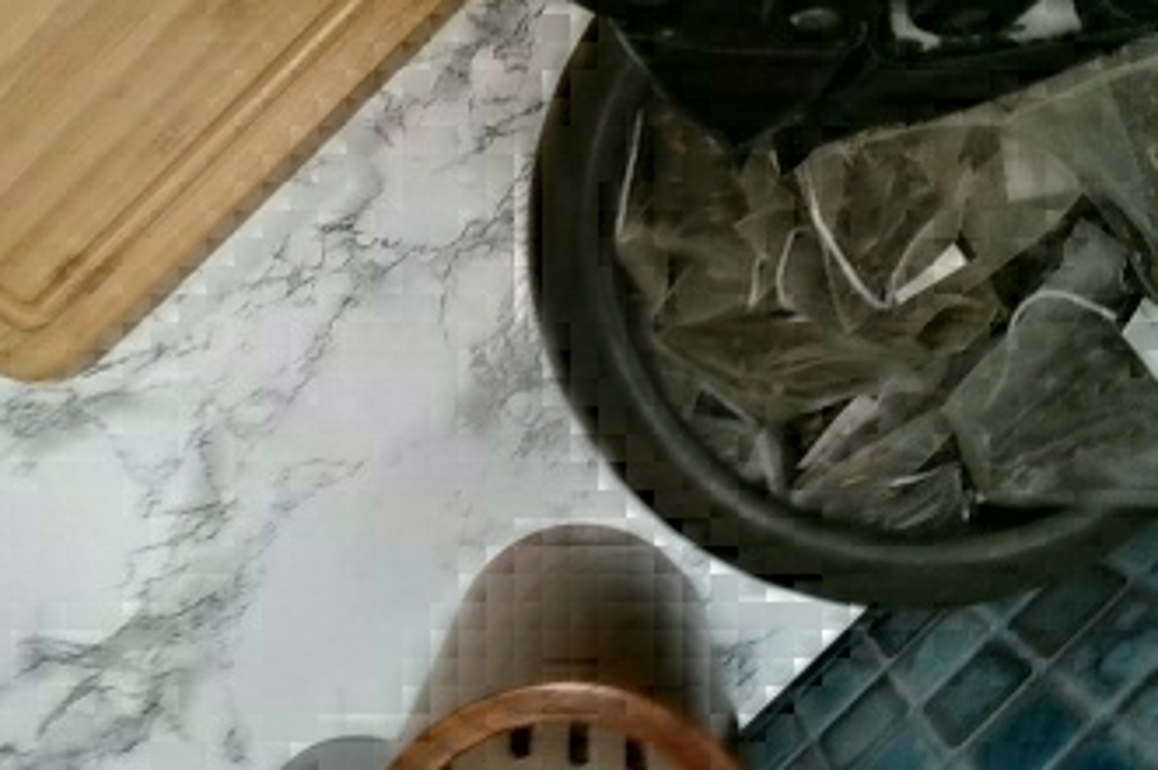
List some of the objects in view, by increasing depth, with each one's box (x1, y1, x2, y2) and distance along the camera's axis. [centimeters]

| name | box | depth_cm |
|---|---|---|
| mesh tea bag | [798, 108, 1081, 329] | 20.7 |
| mesh tea bag | [735, 147, 798, 312] | 21.9 |
| mesh tea bag | [791, 410, 969, 532] | 22.0 |
| mesh tea bag | [658, 318, 931, 424] | 22.0 |
| mesh tea bag | [658, 238, 759, 326] | 22.4 |
| mesh tea bag | [637, 98, 749, 256] | 22.5 |
| mesh tea bag | [689, 416, 787, 494] | 22.6 |
| brown slotted container | [392, 525, 738, 770] | 24.5 |

